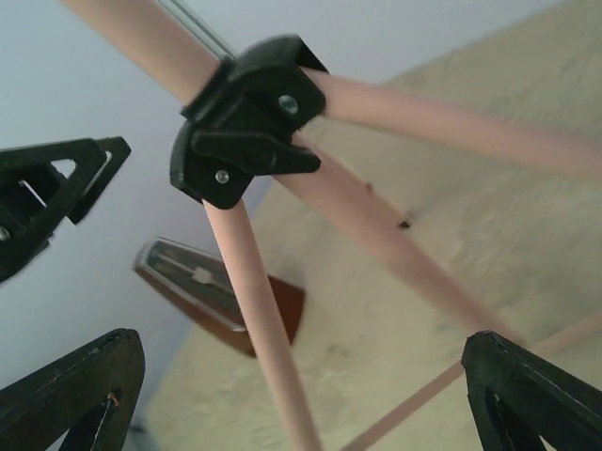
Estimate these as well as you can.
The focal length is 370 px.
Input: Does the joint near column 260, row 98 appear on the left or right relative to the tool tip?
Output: Left
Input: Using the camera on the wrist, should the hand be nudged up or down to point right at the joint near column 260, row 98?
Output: Up
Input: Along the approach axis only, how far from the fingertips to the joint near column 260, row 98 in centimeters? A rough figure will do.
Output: 6 cm
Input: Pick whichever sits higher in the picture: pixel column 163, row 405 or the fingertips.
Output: The fingertips
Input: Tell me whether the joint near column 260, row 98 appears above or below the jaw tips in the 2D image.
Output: Above
